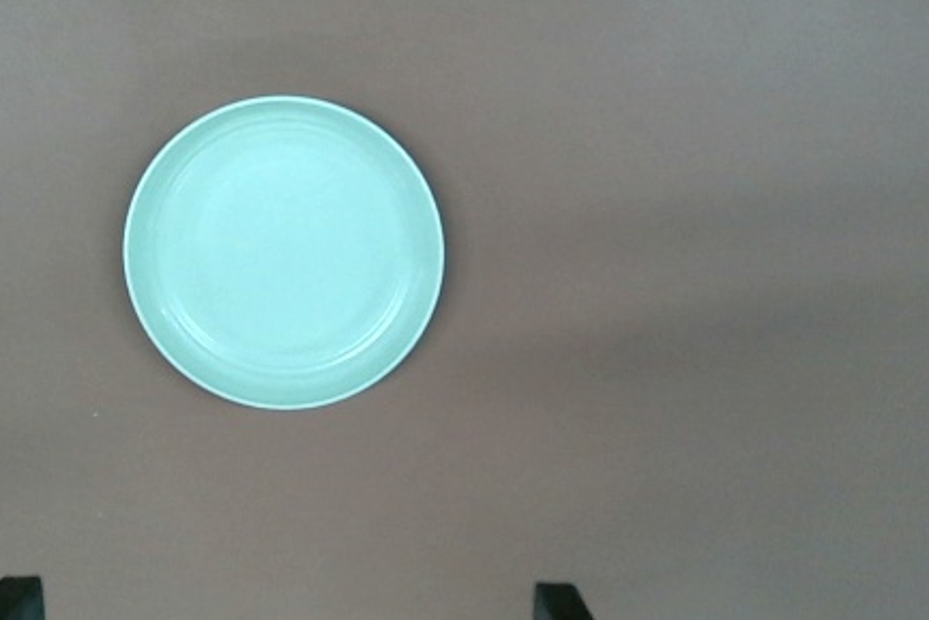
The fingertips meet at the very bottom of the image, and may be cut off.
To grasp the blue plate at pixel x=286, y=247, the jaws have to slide left.
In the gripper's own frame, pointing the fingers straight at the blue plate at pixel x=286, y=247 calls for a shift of 3 cm to the left and 5 cm up.
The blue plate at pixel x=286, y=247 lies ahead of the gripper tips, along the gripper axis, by 38 cm.
